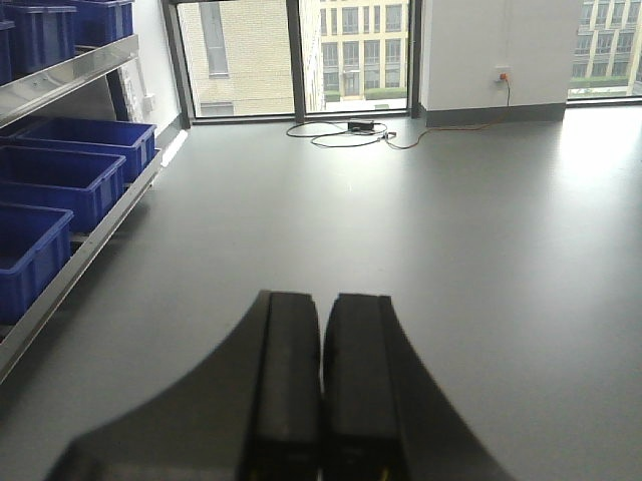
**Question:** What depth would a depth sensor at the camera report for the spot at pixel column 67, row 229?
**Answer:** 1.54 m

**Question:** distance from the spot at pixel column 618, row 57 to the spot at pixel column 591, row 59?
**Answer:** 0.18 m

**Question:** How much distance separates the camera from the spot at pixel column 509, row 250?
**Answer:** 1.81 m

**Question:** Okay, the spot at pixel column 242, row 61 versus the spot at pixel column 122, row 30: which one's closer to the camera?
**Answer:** The spot at pixel column 122, row 30

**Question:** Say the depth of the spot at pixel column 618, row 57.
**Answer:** 3.25 m

